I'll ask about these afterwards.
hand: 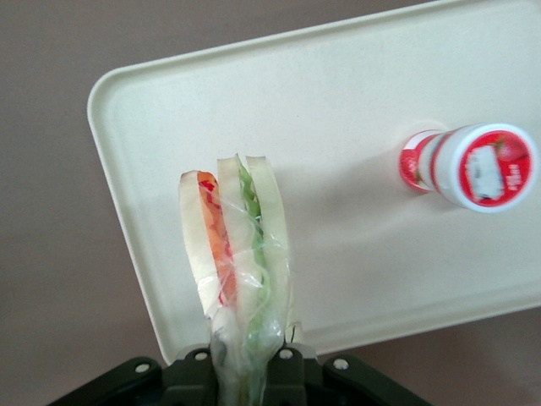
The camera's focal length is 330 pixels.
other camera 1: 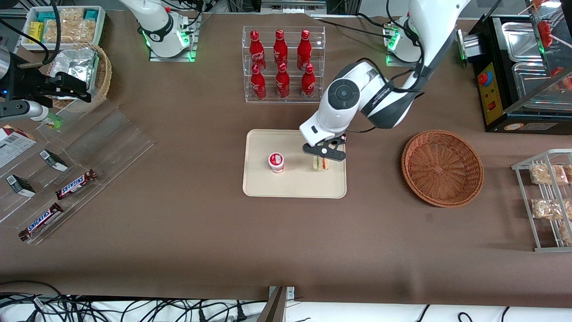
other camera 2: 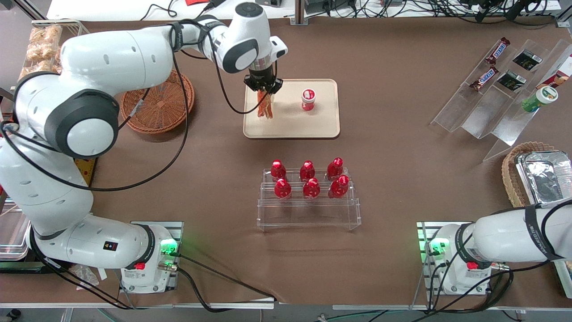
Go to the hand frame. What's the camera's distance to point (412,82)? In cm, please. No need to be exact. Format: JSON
{"result_cm": 26}

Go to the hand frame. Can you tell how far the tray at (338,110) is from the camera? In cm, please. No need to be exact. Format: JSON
{"result_cm": 26}

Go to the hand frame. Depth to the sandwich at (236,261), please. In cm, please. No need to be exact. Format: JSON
{"result_cm": 14}

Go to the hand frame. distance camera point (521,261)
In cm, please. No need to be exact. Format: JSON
{"result_cm": 29}

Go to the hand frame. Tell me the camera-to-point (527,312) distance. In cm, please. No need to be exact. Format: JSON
{"result_cm": 30}

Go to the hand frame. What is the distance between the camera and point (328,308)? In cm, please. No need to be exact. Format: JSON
{"result_cm": 29}

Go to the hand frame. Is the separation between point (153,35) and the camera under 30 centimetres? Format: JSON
{"result": true}

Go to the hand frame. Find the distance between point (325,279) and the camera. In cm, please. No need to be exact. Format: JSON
{"result_cm": 29}

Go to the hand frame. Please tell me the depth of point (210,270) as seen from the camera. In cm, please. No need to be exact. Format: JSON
{"result_cm": 15}

